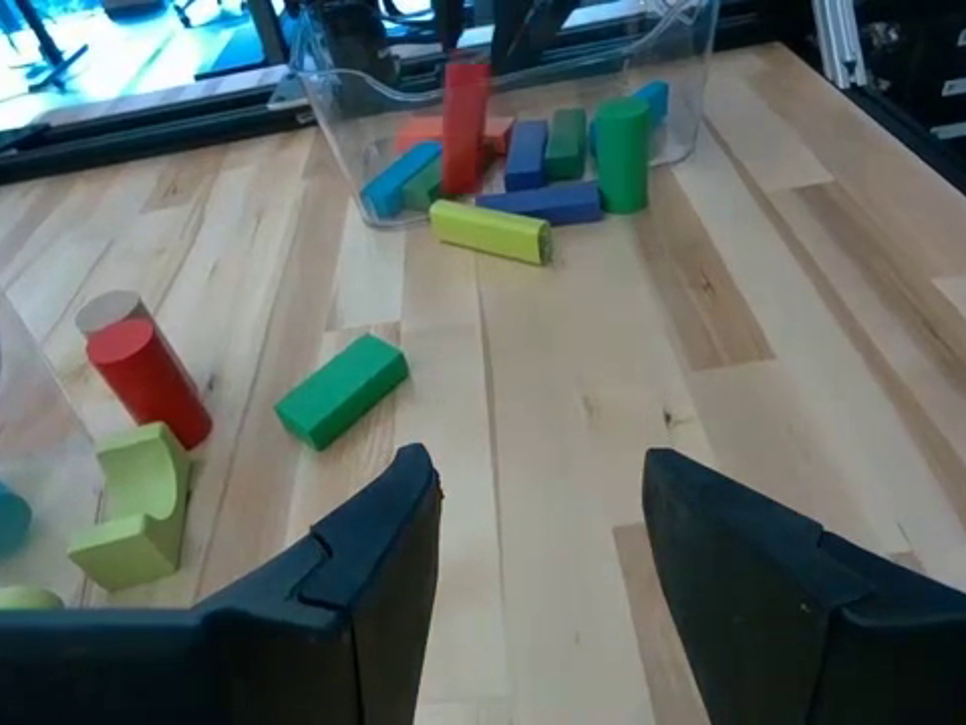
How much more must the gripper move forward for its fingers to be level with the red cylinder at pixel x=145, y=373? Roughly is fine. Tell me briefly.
Approximately 169mm.

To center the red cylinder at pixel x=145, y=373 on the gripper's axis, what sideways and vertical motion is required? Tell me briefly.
Move the gripper 157mm to the left and 43mm down.

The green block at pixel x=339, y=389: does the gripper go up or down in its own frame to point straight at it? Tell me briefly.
It's down.

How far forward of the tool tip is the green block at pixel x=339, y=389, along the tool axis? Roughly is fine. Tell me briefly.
186mm.

